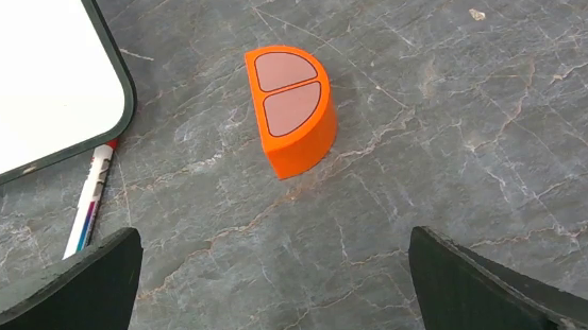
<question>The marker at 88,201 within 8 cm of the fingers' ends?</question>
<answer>no</answer>
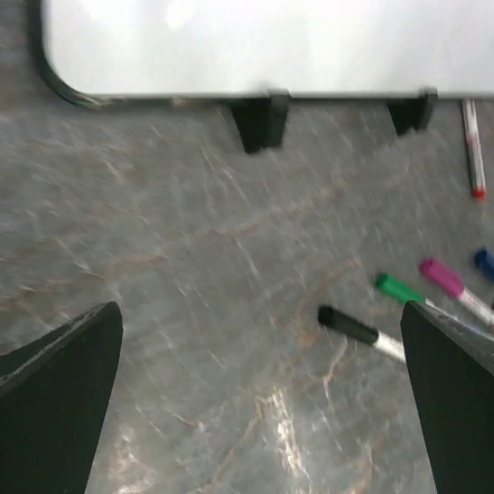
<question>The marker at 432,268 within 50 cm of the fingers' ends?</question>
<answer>yes</answer>
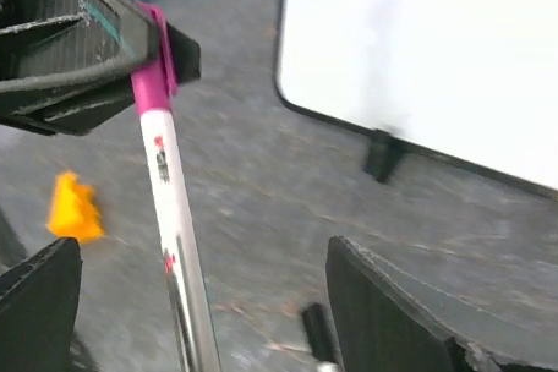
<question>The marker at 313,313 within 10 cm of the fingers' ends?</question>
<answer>no</answer>
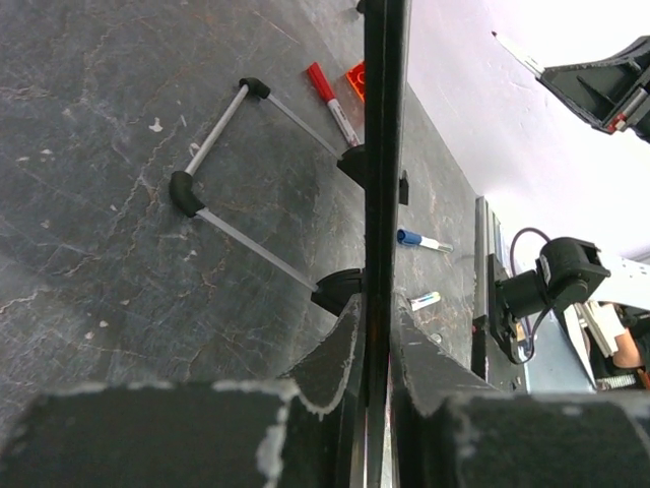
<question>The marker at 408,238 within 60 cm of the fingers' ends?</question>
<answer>yes</answer>
